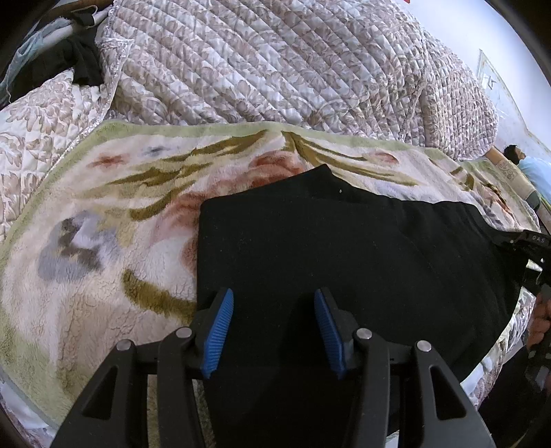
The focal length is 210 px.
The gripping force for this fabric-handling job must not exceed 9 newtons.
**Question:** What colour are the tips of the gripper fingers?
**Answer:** The tips of the gripper fingers are blue.

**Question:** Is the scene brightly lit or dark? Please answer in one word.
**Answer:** Bright

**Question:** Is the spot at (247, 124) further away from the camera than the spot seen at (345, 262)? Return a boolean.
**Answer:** true

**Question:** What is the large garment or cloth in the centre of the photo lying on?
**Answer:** It is lying on a floral-patterned cover.

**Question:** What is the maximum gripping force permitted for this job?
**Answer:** The maximum permitted gripping force is 9 newtons.

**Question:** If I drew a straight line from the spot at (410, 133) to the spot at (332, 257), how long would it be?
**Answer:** 607 millimetres

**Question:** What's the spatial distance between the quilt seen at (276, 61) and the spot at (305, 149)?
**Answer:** 247 millimetres

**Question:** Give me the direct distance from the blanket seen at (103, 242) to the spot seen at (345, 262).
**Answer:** 196 millimetres

